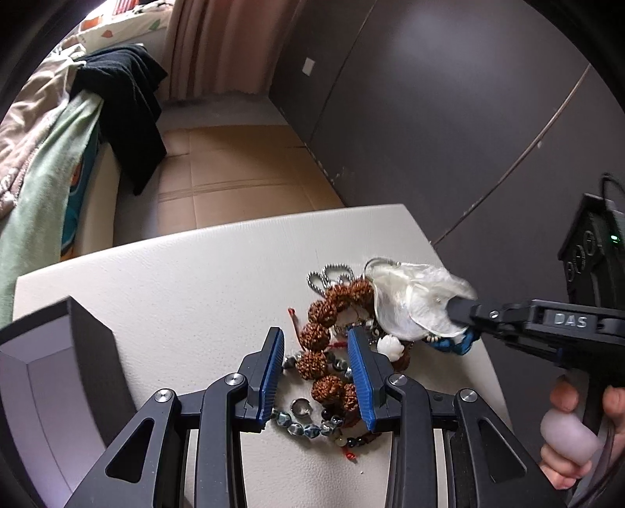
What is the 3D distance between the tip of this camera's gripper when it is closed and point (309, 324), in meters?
0.016

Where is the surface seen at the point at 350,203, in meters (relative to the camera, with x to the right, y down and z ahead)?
(0.136, -0.259, 0.883)

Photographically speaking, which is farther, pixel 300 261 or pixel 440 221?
pixel 440 221

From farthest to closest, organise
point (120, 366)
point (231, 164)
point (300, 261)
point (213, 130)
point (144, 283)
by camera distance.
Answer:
point (213, 130), point (231, 164), point (300, 261), point (144, 283), point (120, 366)

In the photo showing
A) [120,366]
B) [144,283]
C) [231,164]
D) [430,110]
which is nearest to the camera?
[120,366]

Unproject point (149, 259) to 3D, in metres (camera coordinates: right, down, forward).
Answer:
(-0.123, -0.009, 0.148)

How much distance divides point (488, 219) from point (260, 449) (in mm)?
602

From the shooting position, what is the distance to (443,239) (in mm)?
578

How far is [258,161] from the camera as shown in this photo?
90.3 cm

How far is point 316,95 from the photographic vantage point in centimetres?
87.3

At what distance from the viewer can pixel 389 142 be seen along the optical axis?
64.7 centimetres

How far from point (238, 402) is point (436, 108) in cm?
71.4

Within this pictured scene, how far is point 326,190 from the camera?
933mm

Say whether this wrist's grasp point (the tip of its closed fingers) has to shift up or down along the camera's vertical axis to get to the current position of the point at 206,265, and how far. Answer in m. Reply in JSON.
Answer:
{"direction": "up", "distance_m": 0.039}

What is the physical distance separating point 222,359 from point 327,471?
0.103 metres

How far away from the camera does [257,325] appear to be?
156 millimetres

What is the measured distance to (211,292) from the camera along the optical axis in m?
0.156

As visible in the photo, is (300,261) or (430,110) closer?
(300,261)

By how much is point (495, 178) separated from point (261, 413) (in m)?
0.608

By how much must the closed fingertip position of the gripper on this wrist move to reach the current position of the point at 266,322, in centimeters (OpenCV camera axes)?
(-3.2, 0.0, 2.8)

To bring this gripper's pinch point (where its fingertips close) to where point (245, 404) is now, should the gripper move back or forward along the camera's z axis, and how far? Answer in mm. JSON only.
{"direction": "back", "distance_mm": 65}

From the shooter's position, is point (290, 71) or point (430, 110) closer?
point (430, 110)

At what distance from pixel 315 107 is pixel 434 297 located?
1075mm

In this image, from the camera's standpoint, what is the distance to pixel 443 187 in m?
0.537

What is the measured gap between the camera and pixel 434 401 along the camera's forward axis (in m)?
0.069

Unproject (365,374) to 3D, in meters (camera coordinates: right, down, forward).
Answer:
(0.019, 0.038, 0.083)

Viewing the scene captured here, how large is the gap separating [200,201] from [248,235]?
659 mm
